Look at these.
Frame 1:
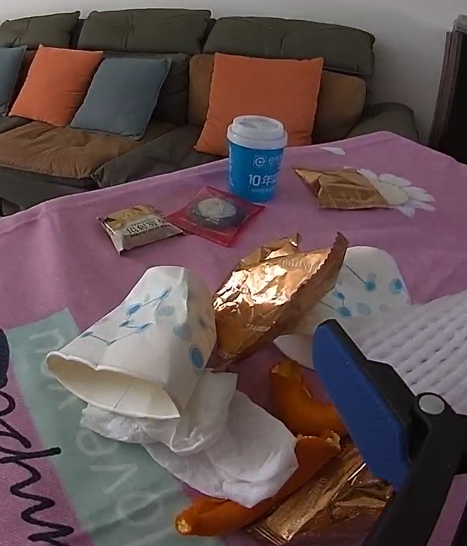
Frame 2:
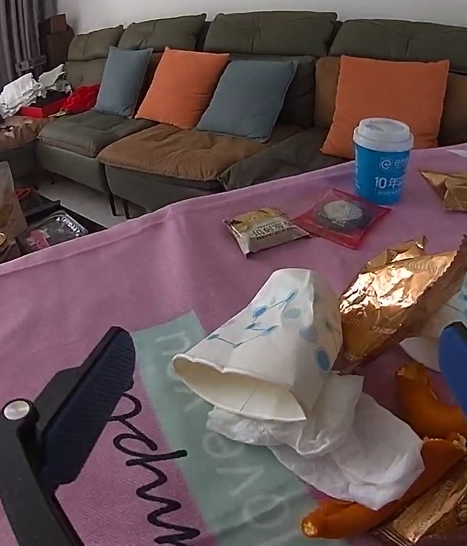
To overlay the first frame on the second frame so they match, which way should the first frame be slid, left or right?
Right.
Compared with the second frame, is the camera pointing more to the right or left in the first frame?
Right.
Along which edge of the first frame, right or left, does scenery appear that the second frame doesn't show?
Right.
